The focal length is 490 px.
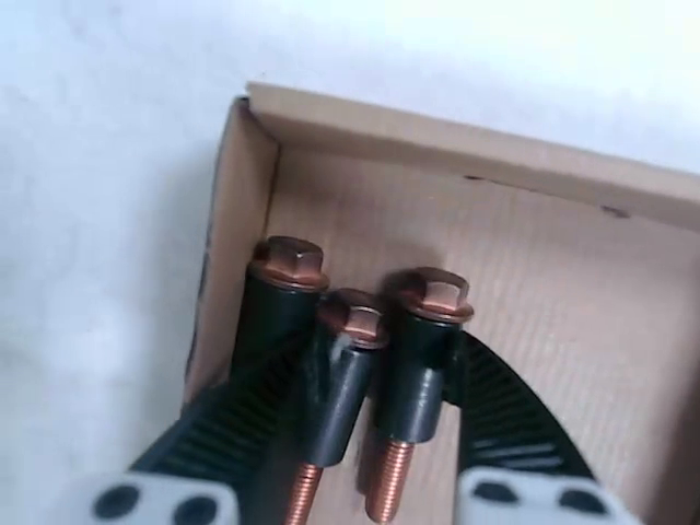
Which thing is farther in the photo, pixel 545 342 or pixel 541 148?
pixel 545 342

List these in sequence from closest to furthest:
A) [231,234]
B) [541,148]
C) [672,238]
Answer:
1. [541,148]
2. [231,234]
3. [672,238]

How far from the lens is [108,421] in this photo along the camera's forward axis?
134mm

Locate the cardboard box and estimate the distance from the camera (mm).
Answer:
[515,263], 122 mm

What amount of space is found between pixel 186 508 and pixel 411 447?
0.066 meters

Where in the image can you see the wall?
(243,186)

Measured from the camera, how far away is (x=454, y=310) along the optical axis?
111mm

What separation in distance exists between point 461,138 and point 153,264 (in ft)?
0.281

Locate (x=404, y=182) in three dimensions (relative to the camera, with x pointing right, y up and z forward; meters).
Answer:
(0.010, 0.019, 0.118)

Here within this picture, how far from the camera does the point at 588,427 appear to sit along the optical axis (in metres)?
0.133

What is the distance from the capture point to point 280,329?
0.367ft

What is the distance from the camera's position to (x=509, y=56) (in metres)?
0.114

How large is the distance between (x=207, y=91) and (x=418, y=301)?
0.226 feet

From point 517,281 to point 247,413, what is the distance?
0.072m

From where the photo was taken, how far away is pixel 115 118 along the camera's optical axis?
116 mm

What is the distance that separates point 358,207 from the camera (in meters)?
0.119

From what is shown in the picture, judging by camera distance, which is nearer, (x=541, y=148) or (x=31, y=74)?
(x=541, y=148)

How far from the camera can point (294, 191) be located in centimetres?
11.8

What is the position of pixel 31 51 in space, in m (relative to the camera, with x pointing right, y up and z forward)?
(-0.076, 0.048, 0.113)
